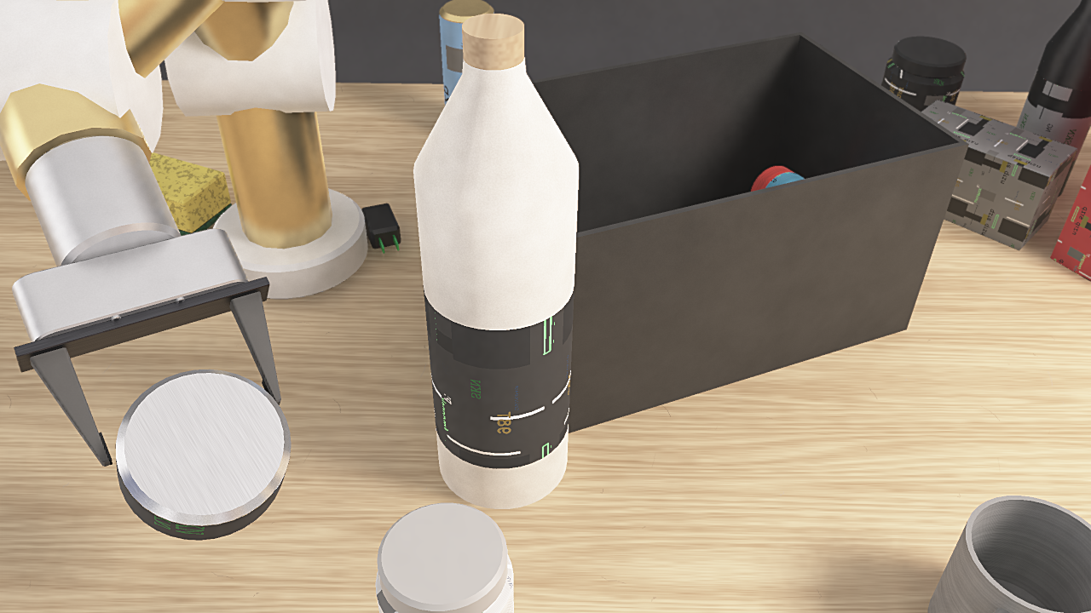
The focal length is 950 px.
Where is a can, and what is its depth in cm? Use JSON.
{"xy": [202, 454], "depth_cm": 48.4}
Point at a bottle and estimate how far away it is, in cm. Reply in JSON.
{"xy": [499, 274], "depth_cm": 50.0}
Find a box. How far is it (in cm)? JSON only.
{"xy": [1002, 175], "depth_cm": 83.0}
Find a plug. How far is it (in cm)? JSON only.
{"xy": [381, 226], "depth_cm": 83.4}
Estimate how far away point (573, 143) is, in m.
0.770
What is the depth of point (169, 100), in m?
1.050
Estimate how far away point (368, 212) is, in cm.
85.1
